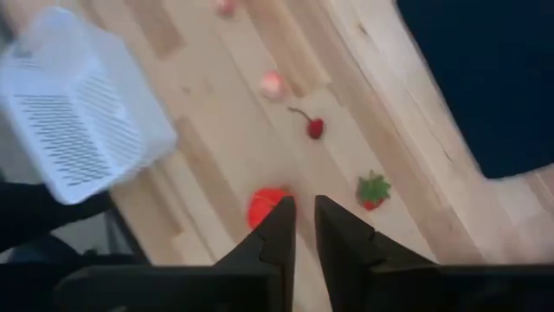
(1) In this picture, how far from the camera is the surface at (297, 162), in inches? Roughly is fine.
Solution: 14 inches
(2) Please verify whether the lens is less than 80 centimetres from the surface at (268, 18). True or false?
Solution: true
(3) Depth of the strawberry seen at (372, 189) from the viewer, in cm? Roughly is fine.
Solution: 33 centimetres
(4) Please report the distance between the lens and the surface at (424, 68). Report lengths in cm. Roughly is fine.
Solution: 30 centimetres
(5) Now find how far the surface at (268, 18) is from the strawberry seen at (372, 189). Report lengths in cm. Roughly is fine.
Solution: 24 centimetres
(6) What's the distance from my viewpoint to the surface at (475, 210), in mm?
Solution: 310 millimetres
